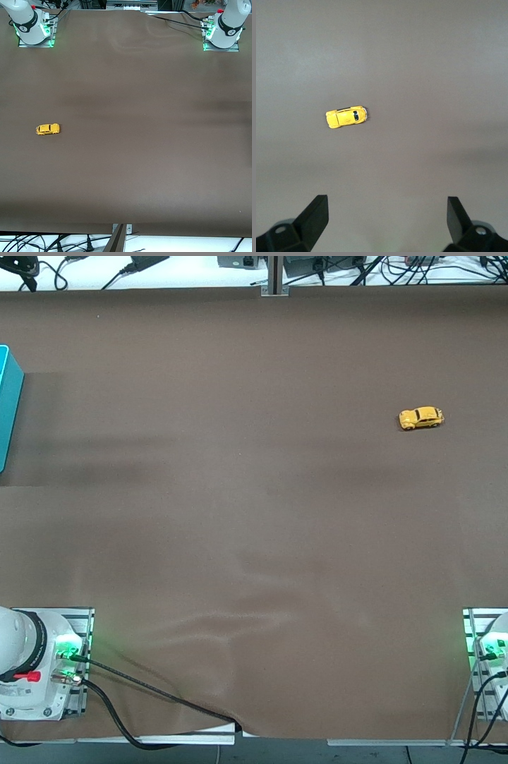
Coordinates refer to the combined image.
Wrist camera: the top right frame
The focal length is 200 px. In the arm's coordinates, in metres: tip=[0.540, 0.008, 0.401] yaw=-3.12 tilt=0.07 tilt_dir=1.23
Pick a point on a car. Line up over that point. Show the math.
Car: pixel (346, 118)
Going straight down, the gripper lands at: (400, 122)
Offset right in the image ≈ -0.137 m
Offset up in the image ≈ 0.018 m
Image right, in the arm's axes = (cos(yaw), sin(yaw)) = (cos(-3.12), sin(-3.12)) = (-1.000, -0.022)
Image up, in the arm's axes = (-sin(yaw), cos(yaw)) = (0.022, -1.000)
Move = offset right × image right + offset up × image up = -0.137 × (-1.000, -0.022) + 0.018 × (0.022, -1.000) = (0.137, -0.015) m
New position = tip + move = (0.540, 0.008) + (0.137, -0.015) = (0.677, -0.007) m
Distance to move = √(0.137² + (-0.015)²) = 0.138 m
Already lined up (within 0.02 m)? 0.138 ≥ 0.02, so no
